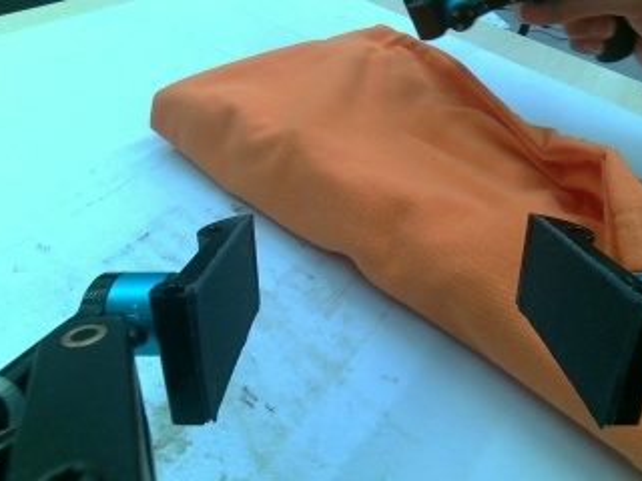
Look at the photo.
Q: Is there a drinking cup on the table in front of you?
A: No, there is no drinking cup in view.
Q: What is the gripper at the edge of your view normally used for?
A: Grasping and holding objects
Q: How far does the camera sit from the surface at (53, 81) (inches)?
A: About 12.3 in.
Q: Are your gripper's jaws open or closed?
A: Open
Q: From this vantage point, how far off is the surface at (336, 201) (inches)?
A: About 8.0 in.
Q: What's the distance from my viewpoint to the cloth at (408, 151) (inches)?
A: About 9.3 in.
